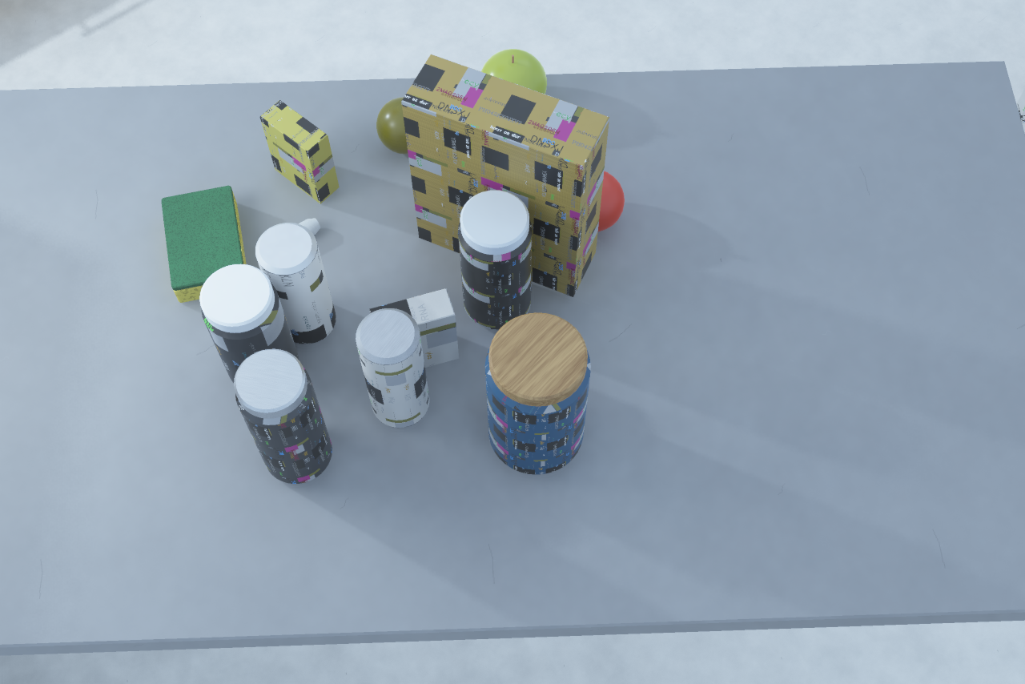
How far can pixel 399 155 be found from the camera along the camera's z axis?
4.191ft

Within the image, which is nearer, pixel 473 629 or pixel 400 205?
pixel 473 629

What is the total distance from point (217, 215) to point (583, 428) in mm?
416

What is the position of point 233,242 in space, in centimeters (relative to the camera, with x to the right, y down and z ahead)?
(-26.7, -9.5, 119.4)

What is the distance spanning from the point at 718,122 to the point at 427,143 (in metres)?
0.36

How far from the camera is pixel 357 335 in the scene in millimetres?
1030

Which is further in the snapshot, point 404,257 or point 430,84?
point 404,257

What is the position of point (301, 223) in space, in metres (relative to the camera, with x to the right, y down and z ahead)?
(-0.206, -0.116, 1.220)

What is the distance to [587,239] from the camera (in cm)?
115.1

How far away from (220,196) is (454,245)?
234 mm

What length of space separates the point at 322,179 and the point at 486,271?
0.773ft

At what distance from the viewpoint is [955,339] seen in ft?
3.85

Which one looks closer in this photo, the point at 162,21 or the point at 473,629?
the point at 473,629

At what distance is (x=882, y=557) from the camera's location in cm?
107.5

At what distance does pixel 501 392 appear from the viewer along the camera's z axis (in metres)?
1.00

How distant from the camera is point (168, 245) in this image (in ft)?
3.91

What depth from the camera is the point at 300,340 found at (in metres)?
1.16
